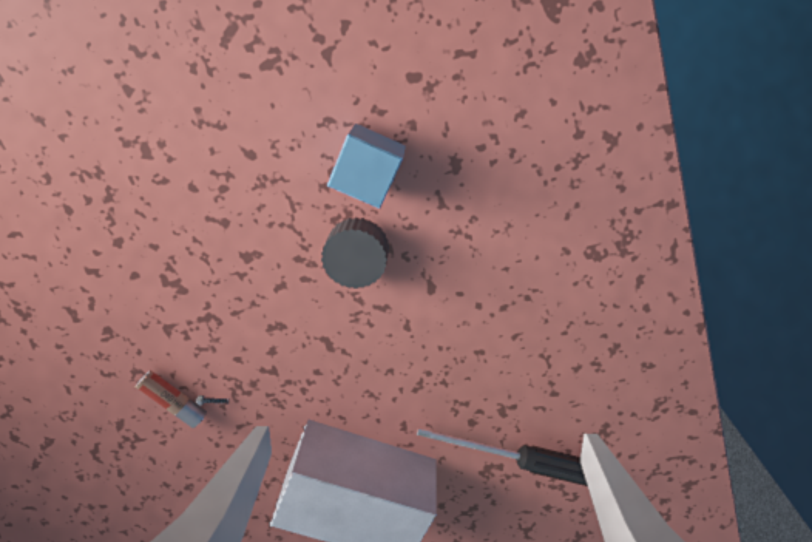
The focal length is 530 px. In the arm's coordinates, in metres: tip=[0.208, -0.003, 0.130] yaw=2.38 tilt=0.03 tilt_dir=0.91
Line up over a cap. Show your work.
Cap: pixel (355, 254)
Going straight down, the gripper lands at: (430, 176)
Gap right in the picture ≈ -0.044 m
Gap up in the picture ≈ -0.042 m
Picture right, in the arm's axes = (cos(yaw), sin(yaw)) = (cos(2.38), sin(2.38)) = (-0.724, 0.690)
Picture up, in the arm's axes = (-sin(yaw), cos(yaw)) = (-0.690, -0.724)
Move = gap right × picture right + gap up × picture up = -0.044 × (-0.724, 0.690) + (-0.042) × (-0.690, -0.724) = (0.061, 0.000) m
New position = tip + move = (0.208, -0.003) + (0.061, 0.000) = (0.269, -0.003) m
Length of the move = √(0.061² + 0.000²) = 0.061 m
Lined up before moving (within 0.02 m)? 0.061 ≥ 0.02, so no
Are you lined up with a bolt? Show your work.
Bolt: pixel (212, 400)
Going straight down, the gripper lands at: (430, 176)
Gap right in the picture ≈ -0.154 m
Gap up in the picture ≈ -0.168 m
Picture right, in the arm's axes = (cos(yaw), sin(yaw)) = (cos(2.38), sin(2.38)) = (-0.724, 0.690)
Picture up, in the arm's axes = (-sin(yaw), cos(yaw)) = (-0.690, -0.724)
Move = gap right × picture right + gap up × picture up = -0.154 × (-0.724, 0.690) + (-0.168) × (-0.690, -0.724) = (0.227, 0.015) m
New position = tip + move = (0.208, -0.003) + (0.227, 0.015) = (0.435, 0.012) m
Length of the move = √(0.227² + 0.015²) = 0.227 m
Lined up (within 0.02 m)? 0.227 ≥ 0.02, so no
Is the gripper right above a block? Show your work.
Block: pixel (366, 165)
Going straight down, the gripper lands at: (430, 176)
Gap right in the picture ≈ -0.034 m
Gap up in the picture ≈ 0.014 m
Picture right, in the arm's axes = (cos(yaw), sin(yaw)) = (cos(2.38), sin(2.38)) = (-0.724, 0.690)
Picture up, in the arm's axes = (-sin(yaw), cos(yaw)) = (-0.690, -0.724)
Move = gap right × picture right + gap up × picture up = -0.034 × (-0.724, 0.690) + 0.014 × (-0.690, -0.724) = (0.015, -0.034) m
New position = tip + move = (0.208, -0.003) + (0.015, -0.034) = (0.223, -0.037) m
Length of the move = √(0.015² + (-0.034)²) = 0.037 m
Lined up (within 0.02 m)? 0.037 ≥ 0.02, so no
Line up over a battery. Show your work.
Battery: pixel (172, 399)
Going straight down, the gripper lands at: (430, 176)
Gap right in the picture ≈ -0.179 m
Gap up in the picture ≈ -0.161 m
Picture right, in the arm's axes = (cos(yaw), sin(yaw)) = (cos(2.38), sin(2.38)) = (-0.724, 0.690)
Picture up, in the arm's axes = (-sin(yaw), cos(yaw)) = (-0.690, -0.724)
Move = gap right × picture right + gap up × picture up = -0.179 × (-0.724, 0.690) + (-0.161) × (-0.690, -0.724) = (0.241, -0.007) m
New position = tip + move = (0.208, -0.003) + (0.241, -0.007) = (0.449, -0.010) m
Length of the move = √(0.241² + (-0.007)²) = 0.241 m
Lined up before moving (within 0.02 m)? 0.241 ≥ 0.02, so no
